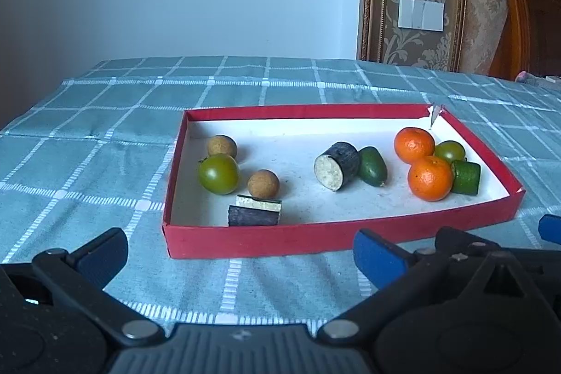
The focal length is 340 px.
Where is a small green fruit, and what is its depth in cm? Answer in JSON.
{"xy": [372, 165], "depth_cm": 28.8}
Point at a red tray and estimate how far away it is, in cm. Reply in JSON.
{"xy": [297, 238], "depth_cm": 21.7}
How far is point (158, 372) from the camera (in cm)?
4.7
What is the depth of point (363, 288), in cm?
20.1
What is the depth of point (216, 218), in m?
0.262
